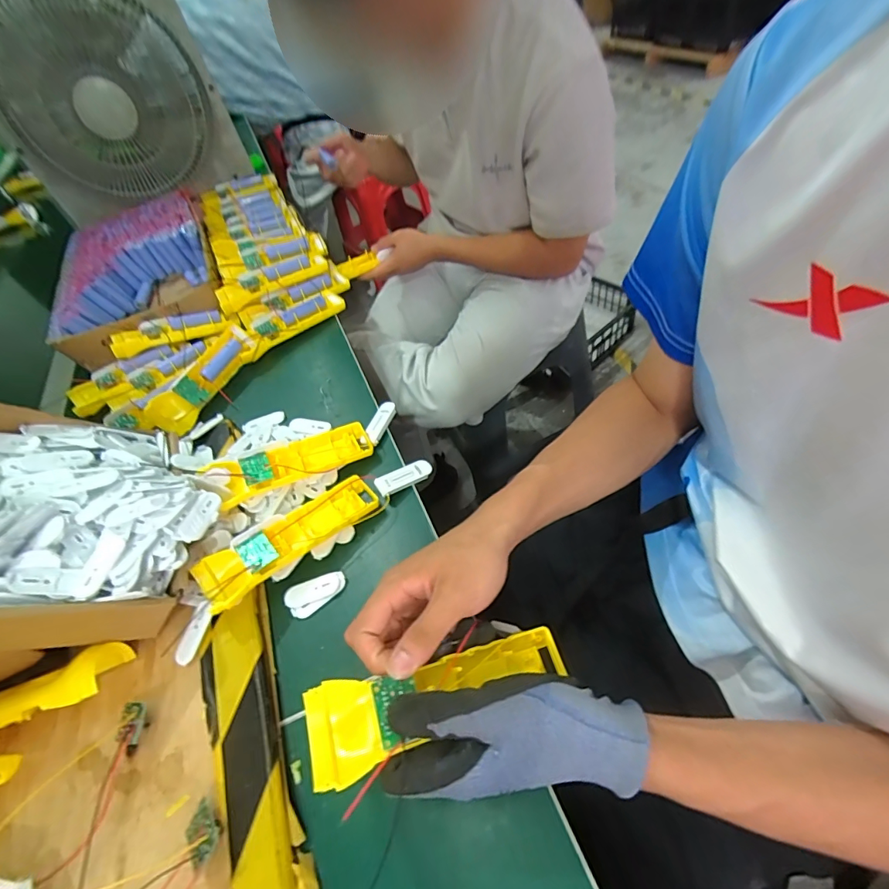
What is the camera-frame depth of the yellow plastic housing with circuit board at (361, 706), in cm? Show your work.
Opposite edges: (309, 754), (548, 629)
Real size across the view ≈ 16.8 cm
Apparent size = √((548 − 309)² + (754 − 629)²) = 270 px
Focal length ≈ 450 px
Depth = focal length × real size ÷ apparent size = 450 × 16.8 ÷ 270 = 28.0 cm
